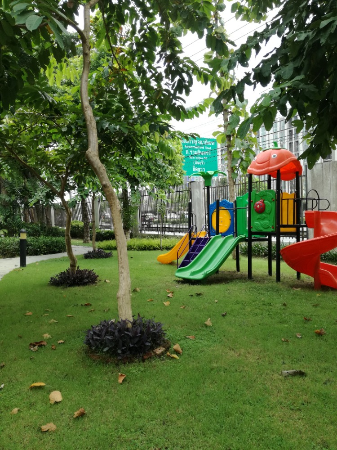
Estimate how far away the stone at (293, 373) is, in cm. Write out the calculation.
Endpoints: (281, 373), (305, 373)
Actual size ≈ 22.8 cm
Size in the image = 305 − 281 = 24 px
Focal length ≈ 350 px
Distance from the camera = focal length × actual size ÷ size in the image = 350 × 22.8 ÷ 24 = 332.5 cm
